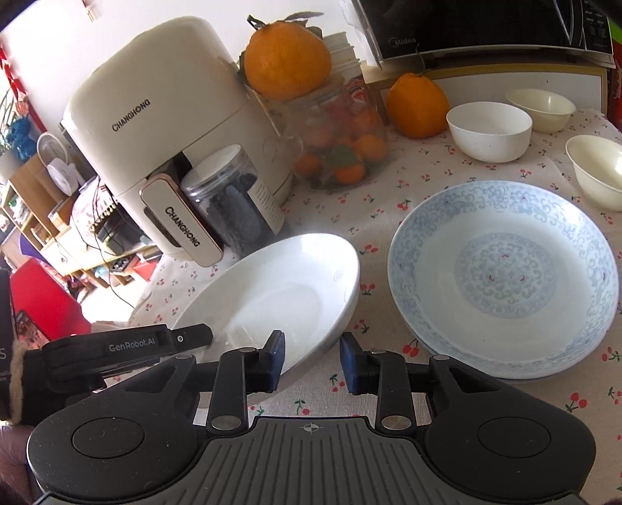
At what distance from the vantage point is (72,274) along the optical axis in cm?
122.1

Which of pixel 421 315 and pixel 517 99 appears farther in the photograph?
pixel 517 99

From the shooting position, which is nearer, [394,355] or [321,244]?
[394,355]

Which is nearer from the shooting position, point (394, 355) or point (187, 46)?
point (394, 355)

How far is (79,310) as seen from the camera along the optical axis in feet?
1.343

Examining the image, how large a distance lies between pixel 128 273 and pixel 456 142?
1.182 m

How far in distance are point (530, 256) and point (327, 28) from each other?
0.432m

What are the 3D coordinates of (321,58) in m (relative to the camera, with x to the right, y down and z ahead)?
(0.010, -0.221, 0.247)

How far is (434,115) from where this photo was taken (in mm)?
328

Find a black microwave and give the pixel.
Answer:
(485, 23)

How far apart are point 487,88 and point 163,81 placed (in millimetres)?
473

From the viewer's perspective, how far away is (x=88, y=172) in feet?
2.979

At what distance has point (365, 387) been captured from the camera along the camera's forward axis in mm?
92

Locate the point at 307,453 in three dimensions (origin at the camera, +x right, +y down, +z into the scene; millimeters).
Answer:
(-1, 36, 49)

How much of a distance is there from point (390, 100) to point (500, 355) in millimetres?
355

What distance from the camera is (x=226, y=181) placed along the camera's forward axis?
24.1cm

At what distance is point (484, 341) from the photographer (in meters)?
0.159

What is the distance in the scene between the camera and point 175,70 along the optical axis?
0.744 ft
